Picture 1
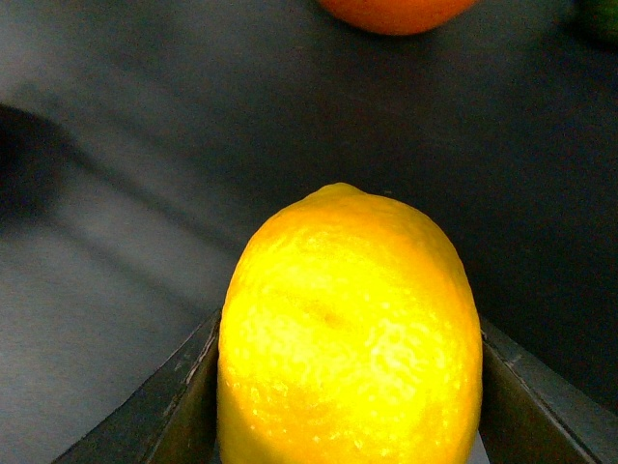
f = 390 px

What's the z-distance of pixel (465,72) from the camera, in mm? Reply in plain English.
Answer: Approximately 199 millimeters.
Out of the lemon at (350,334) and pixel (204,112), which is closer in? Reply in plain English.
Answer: That's the lemon at (350,334).
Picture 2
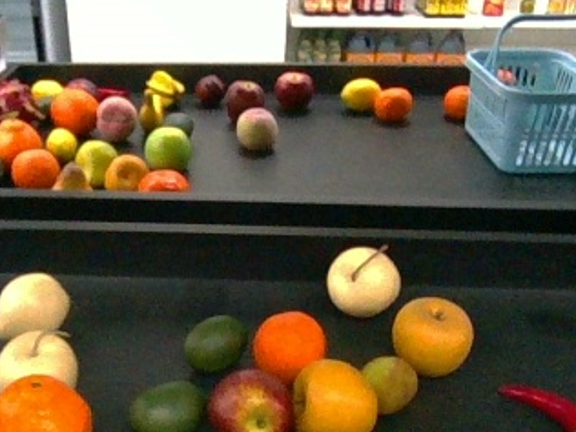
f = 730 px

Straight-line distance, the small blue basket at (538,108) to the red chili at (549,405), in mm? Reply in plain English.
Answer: Approximately 787 millimeters.
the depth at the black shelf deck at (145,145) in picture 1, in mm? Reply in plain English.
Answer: Roughly 165 millimeters.
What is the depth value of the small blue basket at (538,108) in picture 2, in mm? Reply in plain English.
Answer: The camera is 1431 millimeters from the small blue basket at (538,108) in picture 2.
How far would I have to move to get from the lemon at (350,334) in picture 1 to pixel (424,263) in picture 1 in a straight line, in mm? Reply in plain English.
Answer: About 20 millimeters.
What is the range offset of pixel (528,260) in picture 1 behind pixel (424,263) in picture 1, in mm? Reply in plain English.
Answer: It's 89 millimeters deeper.
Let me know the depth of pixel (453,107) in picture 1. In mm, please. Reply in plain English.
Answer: Maybe 190 millimeters.
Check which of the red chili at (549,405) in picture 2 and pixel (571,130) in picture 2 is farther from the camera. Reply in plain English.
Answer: My answer is pixel (571,130) in picture 2.
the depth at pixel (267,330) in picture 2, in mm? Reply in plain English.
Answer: Its depth is about 780 millimeters.
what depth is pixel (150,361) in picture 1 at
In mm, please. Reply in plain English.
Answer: It's about 134 millimeters away.
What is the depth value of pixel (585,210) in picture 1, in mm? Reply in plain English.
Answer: It's about 177 millimeters away.
